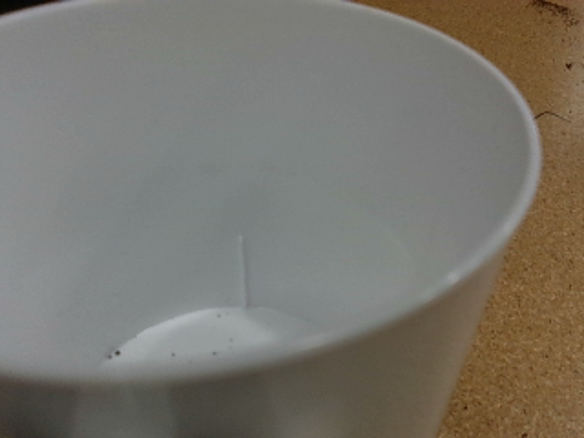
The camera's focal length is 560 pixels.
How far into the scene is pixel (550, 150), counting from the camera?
About 361 millimeters
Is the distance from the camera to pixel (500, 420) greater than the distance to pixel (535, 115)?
No
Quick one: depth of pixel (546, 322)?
About 255 millimeters
